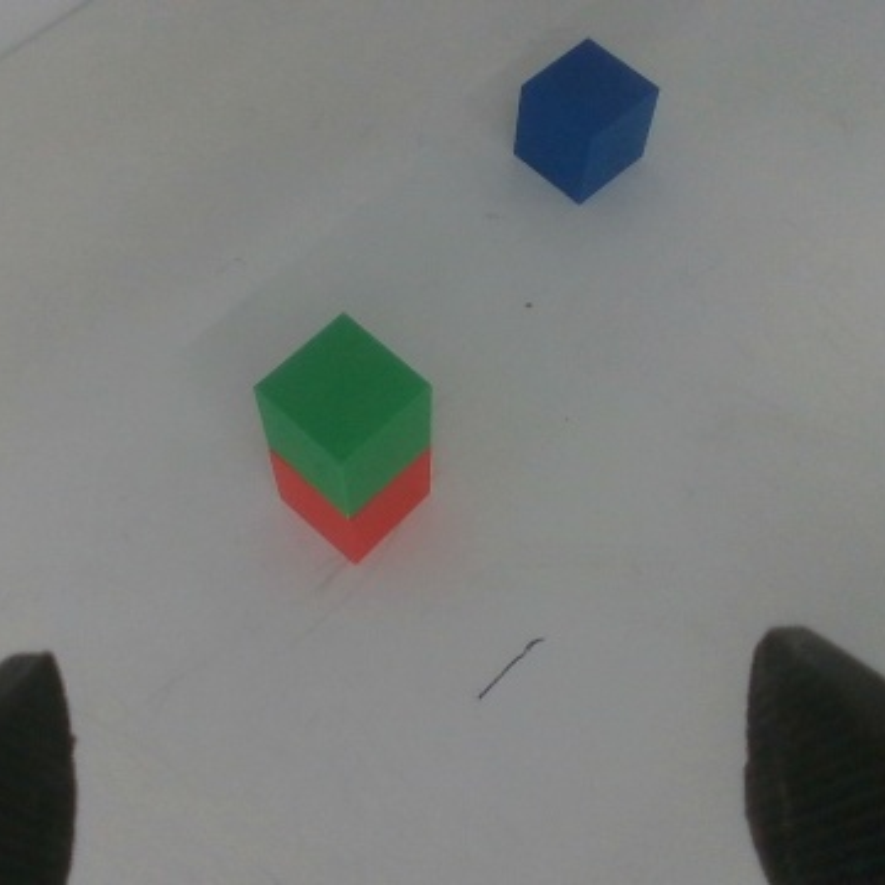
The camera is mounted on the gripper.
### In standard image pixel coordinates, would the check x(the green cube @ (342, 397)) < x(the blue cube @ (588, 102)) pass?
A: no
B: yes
B

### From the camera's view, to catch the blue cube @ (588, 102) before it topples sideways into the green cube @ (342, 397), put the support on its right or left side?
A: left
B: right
A

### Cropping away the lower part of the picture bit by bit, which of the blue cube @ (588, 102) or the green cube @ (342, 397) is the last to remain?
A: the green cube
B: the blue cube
B

